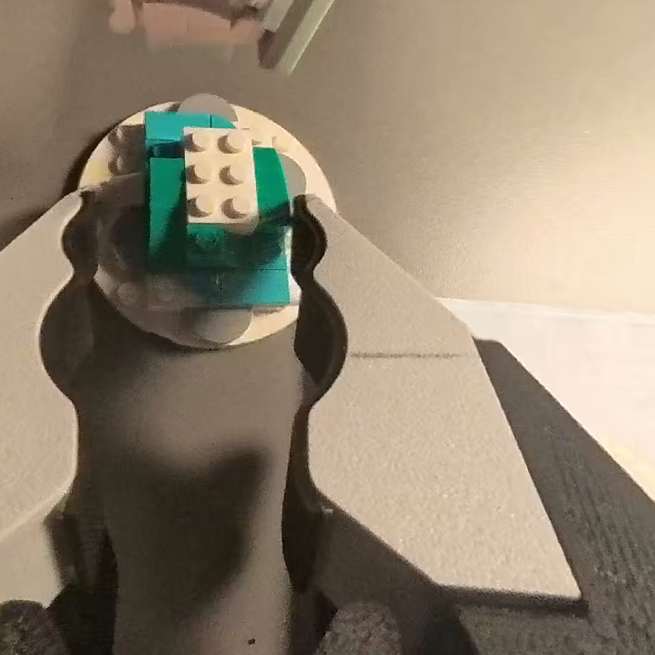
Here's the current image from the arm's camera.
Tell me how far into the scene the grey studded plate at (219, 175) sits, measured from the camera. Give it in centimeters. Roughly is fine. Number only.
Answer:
13
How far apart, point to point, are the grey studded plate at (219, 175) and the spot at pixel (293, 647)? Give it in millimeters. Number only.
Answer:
98
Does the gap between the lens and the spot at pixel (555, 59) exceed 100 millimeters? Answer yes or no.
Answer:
Yes.
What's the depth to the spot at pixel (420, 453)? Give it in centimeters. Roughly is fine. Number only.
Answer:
8
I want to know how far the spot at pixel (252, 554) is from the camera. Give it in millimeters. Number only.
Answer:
145
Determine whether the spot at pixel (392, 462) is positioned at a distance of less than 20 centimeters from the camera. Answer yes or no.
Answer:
Yes.
